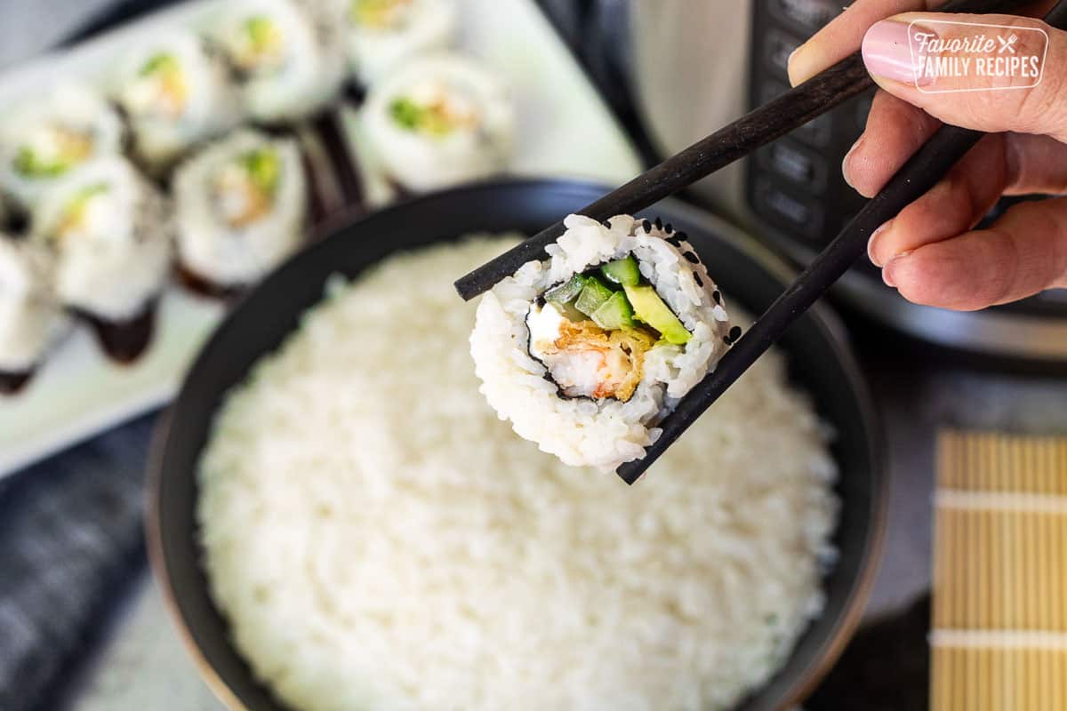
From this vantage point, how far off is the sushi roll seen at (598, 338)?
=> ~27.9 centimetres
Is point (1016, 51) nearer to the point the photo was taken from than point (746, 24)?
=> yep
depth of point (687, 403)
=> ~26.9 centimetres
